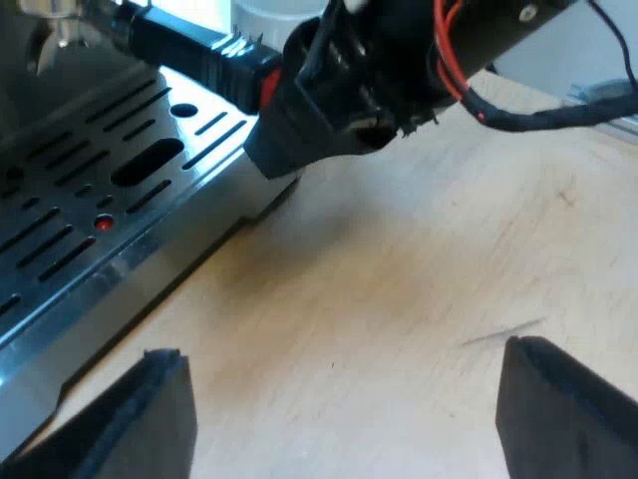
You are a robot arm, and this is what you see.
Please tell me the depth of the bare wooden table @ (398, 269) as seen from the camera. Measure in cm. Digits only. 41.6
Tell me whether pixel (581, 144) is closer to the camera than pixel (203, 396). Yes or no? No
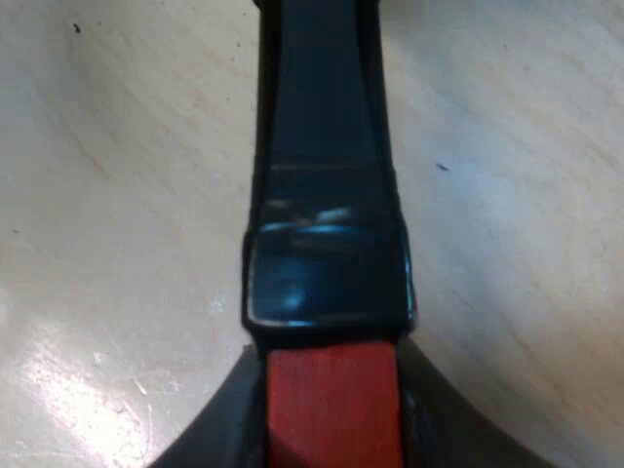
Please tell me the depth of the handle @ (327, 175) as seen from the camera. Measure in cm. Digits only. 9.2
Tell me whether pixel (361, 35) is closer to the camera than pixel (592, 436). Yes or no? Yes
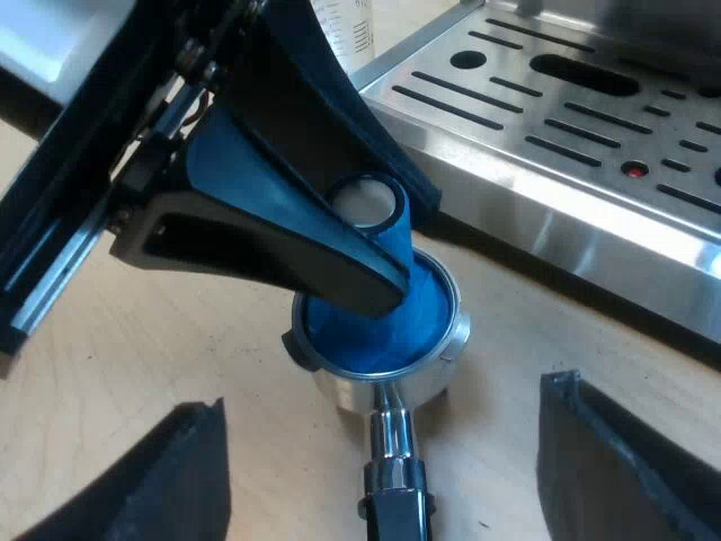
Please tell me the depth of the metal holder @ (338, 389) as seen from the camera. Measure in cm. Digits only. 23.9
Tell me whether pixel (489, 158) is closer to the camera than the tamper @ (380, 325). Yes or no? No
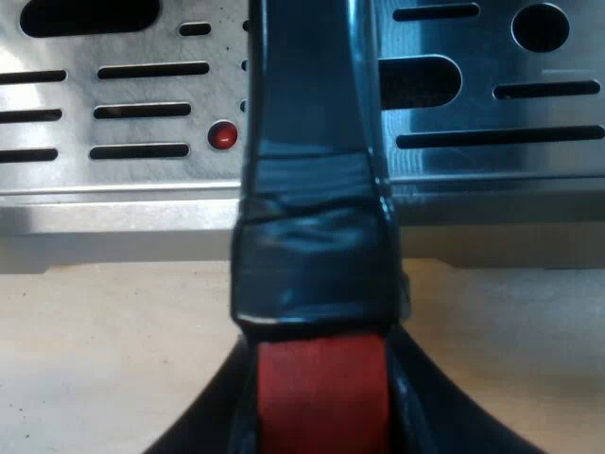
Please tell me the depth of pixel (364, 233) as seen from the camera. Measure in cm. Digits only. 8.7
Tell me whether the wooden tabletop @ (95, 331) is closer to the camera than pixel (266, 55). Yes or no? No
